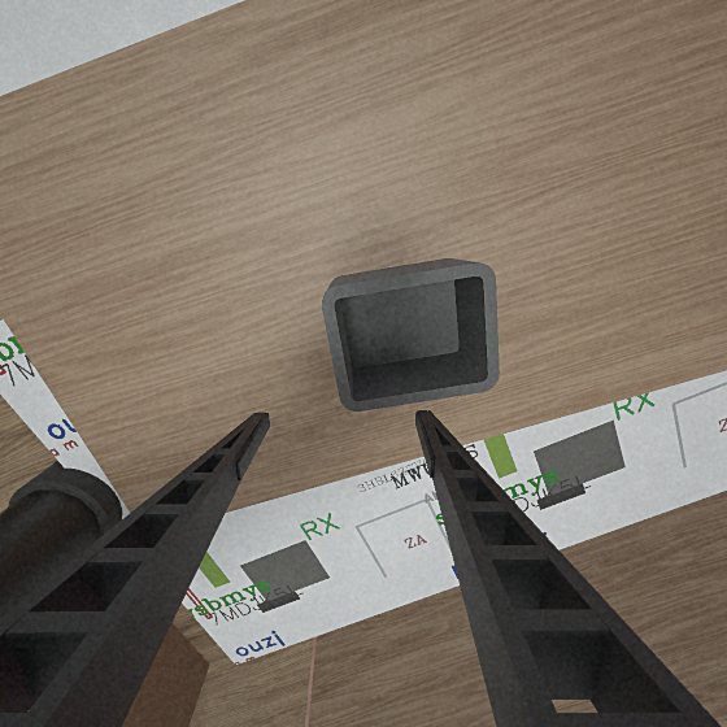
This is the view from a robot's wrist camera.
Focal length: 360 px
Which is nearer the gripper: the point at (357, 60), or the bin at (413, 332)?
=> The bin.
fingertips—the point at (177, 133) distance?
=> ~24.8 cm.
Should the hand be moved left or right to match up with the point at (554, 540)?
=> Right.
